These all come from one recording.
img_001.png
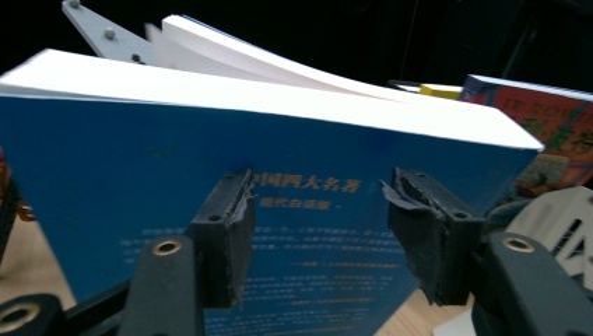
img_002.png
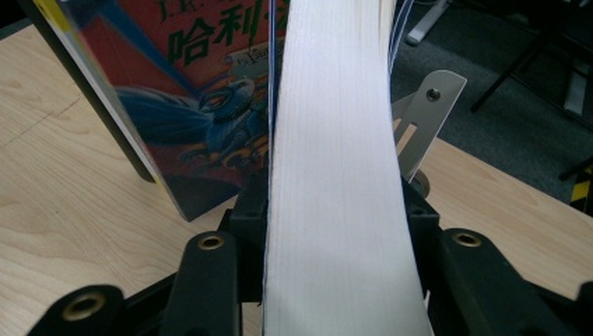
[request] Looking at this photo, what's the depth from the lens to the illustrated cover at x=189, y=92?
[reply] Approximately 16.8 cm.
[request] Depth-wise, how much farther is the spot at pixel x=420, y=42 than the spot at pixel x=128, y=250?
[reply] Something like 124.0 cm.
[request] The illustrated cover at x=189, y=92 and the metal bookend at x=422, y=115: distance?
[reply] Around 16.9 cm.
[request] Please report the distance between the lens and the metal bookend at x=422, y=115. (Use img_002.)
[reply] Around 23.3 cm.
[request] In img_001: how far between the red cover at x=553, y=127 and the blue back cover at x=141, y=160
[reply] My estimate is 31.1 cm.
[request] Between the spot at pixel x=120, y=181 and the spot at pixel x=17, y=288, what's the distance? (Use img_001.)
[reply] I'd say 26.6 cm.
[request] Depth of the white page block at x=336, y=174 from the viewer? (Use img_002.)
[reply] 7.8 cm or so.
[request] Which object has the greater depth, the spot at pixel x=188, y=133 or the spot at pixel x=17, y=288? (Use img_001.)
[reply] The spot at pixel x=17, y=288 lies farther out.
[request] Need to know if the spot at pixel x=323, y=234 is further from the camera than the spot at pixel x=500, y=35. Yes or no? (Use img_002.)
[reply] no
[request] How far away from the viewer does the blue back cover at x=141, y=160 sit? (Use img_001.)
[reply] 11.1 cm or so.
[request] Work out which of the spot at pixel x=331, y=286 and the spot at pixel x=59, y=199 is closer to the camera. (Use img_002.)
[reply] The spot at pixel x=331, y=286 is closest.
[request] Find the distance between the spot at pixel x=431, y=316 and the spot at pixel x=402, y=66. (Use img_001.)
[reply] That's roughly 136.7 cm.
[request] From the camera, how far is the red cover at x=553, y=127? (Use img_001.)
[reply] Depth: 25.5 cm.
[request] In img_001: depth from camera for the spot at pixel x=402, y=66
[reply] About 146.7 cm from the camera.
